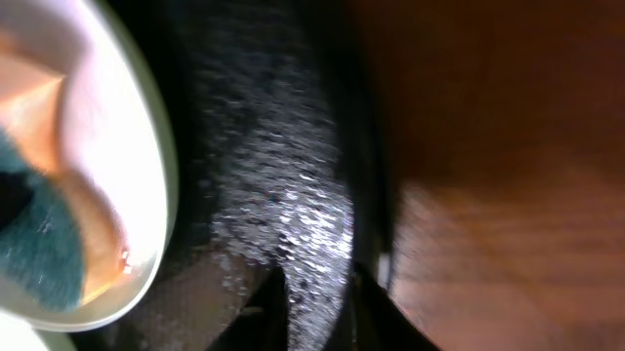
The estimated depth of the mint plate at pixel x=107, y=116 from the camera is 11.7 cm.
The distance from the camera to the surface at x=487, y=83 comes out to 10.0 cm.
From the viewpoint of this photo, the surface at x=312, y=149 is 11.4 cm away.
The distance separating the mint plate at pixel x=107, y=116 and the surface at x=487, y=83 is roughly 13.3 cm.
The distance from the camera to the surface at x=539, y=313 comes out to 12.0 cm.
